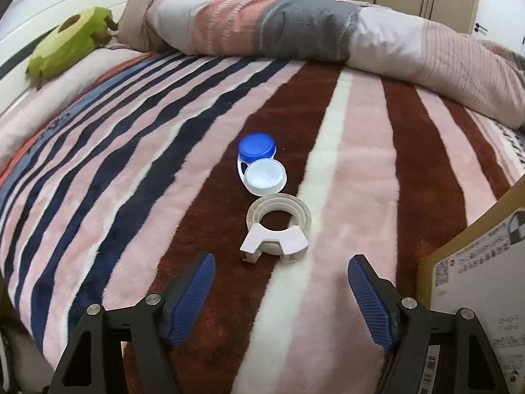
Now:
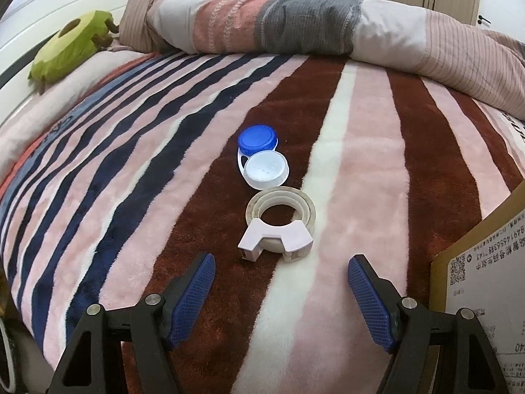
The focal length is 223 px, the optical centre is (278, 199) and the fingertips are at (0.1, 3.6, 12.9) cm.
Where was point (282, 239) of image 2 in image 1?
[280, 243]
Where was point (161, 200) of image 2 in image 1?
[163, 203]
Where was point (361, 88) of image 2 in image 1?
[356, 97]
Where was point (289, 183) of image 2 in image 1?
[287, 189]
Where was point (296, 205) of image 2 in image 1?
[293, 211]
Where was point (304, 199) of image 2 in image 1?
[301, 205]
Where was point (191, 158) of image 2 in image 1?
[192, 162]
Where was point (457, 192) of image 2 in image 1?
[445, 201]
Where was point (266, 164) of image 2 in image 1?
[266, 172]
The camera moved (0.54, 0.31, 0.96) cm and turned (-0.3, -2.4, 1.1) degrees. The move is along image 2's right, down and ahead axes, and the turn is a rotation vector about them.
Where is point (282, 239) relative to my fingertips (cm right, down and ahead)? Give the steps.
Same point in image 1: (280, 243)
Lens distortion: small
Without the rotation = (280, 243) rotated by (0.3, 2.4, -1.1) degrees = (290, 242)
Shift in x = 290 − 282 = 8 px, too small to triangulate
Estimated depth ≈ 11.9 cm
Right of the camera = (x − centre x) × depth ÷ focal length = (282 − 278) × 11.9 ÷ 223 = 0.2 cm
Down from the camera = (y − centre y) × depth ÷ focal length = (239 − 199) × 11.9 ÷ 223 = 2.1 cm
Offset = (right, down, depth) − fingertips = (0.2, 2.1, 11.9) − (0.1, 3.6, 12.9) = (0.1, -1.5, -1.0) cm
Between the fingers? maybe
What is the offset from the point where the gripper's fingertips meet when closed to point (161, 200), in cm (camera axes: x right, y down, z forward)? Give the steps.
Same point in image 1: (163, 203)
Lens distortion: noticeable, but triangulation still works here
Without the rotation = (163, 203) rotated by (0.3, 2.4, -1.1) degrees = (175, 204)
Shift in x = 175 − 161 = 14 px
Pixels from centre = 175 − 278 = -103 px
Depth = (focal length × move right − pixels from centre × move ahead) ÷ shift = (223 × 0.54 − (-103) × 0.96) ÷ 14 = (120.42 − (-98.88)) ÷ 14 = 219.3 ÷ 14 = 15.7 cm
Right of the camera ≈ -9.2 cm
Down from the camera ≈ 0.1 cm
Offset = (right, down, depth) − fingertips = (-9.2, 0.1, 15.7) − (0.1, 3.6, 12.9) = (-9.3, -3.5, 2.8) cm
Between the fingers? no
